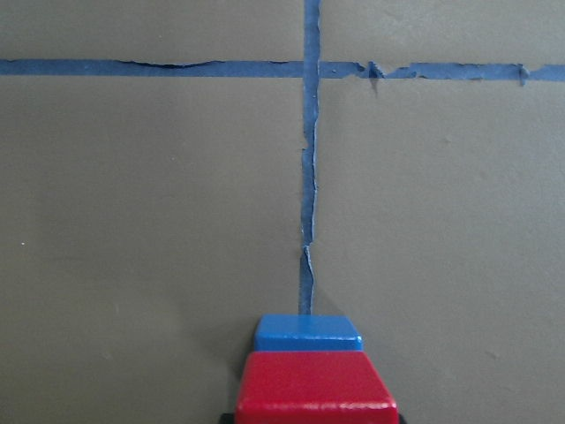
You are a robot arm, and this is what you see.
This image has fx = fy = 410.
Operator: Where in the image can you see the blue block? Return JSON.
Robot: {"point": [308, 333]}
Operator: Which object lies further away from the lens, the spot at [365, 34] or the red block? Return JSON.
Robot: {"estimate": "spot at [365, 34]"}
